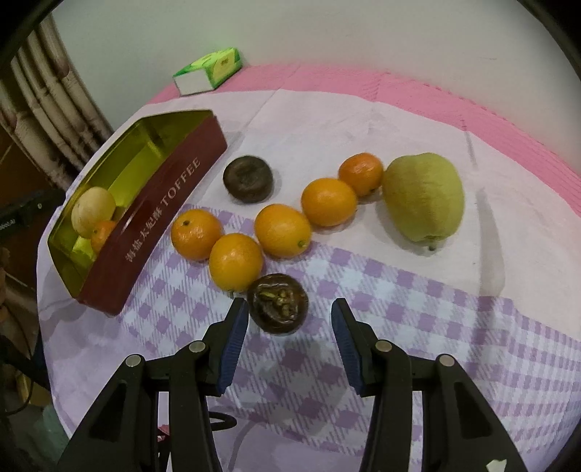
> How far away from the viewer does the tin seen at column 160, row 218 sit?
184mm, roughly.
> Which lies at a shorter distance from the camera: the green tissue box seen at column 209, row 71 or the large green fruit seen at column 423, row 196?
Should be the large green fruit.
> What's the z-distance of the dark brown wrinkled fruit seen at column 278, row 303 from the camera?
It's about 114mm away.
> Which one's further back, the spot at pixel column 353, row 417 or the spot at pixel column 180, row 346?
That would be the spot at pixel column 180, row 346.
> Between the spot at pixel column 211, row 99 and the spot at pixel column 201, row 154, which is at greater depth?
It would be the spot at pixel column 211, row 99.
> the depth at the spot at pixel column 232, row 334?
Around 85mm.
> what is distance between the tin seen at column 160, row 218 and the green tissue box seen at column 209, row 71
Roughly 337mm in a straight line.
